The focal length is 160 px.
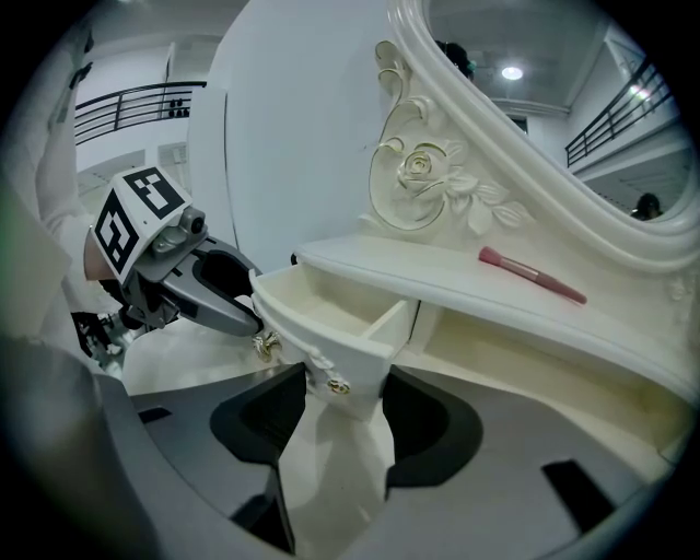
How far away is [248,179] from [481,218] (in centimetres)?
84.4

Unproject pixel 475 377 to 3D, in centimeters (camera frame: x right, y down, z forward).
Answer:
(12.4, 9.2, 12.5)

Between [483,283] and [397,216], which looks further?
[397,216]

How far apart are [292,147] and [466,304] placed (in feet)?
1.723

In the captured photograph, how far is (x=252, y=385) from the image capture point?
0.060 metres

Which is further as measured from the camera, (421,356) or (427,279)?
(421,356)

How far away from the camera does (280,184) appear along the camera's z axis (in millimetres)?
451

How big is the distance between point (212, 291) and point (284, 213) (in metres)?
0.433

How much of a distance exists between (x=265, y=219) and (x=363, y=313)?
0.628m

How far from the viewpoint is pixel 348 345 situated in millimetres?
76

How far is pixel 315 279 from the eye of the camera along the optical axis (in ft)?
0.561

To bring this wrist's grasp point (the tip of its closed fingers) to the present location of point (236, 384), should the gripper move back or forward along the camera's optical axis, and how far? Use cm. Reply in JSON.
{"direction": "back", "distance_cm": 4.9}

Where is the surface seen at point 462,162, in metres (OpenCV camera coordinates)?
(0.132, -0.141, 0.143)

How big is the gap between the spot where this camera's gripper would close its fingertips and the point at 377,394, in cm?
3.4

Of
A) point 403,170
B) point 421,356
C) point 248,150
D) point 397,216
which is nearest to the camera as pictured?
point 421,356

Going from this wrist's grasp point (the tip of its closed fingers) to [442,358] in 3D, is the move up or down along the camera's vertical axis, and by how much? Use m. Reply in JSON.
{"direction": "down", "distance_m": 0.025}

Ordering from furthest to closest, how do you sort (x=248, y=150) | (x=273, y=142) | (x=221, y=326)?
1. (x=248, y=150)
2. (x=273, y=142)
3. (x=221, y=326)

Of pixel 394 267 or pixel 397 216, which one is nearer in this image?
pixel 394 267

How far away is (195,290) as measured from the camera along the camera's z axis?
0.376 ft

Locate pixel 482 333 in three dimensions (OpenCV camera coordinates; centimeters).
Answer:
(16.9, 6.1, 16.9)

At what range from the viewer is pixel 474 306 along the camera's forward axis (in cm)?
8.5

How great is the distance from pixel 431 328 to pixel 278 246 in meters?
0.587

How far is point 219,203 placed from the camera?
2.747 feet

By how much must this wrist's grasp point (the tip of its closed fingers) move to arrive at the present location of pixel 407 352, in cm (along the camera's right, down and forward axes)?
(6.9, 1.9, 5.5)

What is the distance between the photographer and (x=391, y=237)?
0.801ft

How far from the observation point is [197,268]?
0.417 feet

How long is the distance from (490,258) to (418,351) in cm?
12.4
